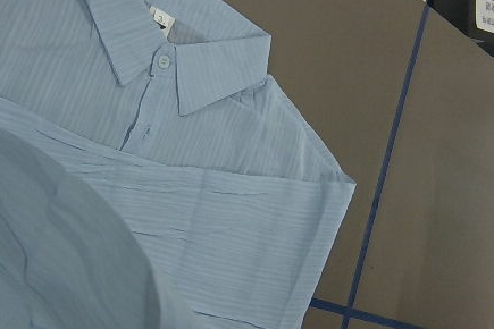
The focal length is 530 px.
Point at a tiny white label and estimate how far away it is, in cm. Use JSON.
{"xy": [488, 10], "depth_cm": 81.5}
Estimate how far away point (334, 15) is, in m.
0.592
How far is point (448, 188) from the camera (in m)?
0.710
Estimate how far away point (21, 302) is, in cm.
29.4
